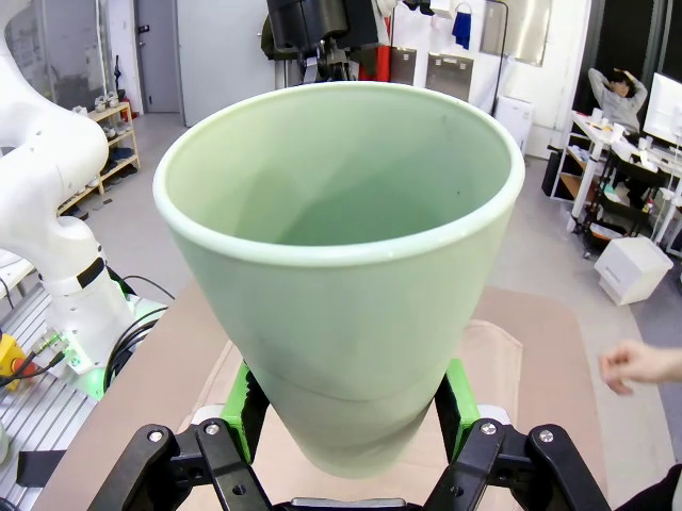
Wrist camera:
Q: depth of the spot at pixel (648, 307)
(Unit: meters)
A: Roughly 1.808 meters from the viewpoint.
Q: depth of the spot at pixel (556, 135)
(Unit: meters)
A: Roughly 3.337 meters from the viewpoint.
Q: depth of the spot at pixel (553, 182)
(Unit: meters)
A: Roughly 2.759 meters from the viewpoint.
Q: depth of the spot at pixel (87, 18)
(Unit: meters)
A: Roughly 2.137 meters from the viewpoint.
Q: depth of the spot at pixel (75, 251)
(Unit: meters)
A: Roughly 0.463 meters from the viewpoint.
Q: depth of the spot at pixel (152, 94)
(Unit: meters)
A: Roughly 4.233 meters from the viewpoint.
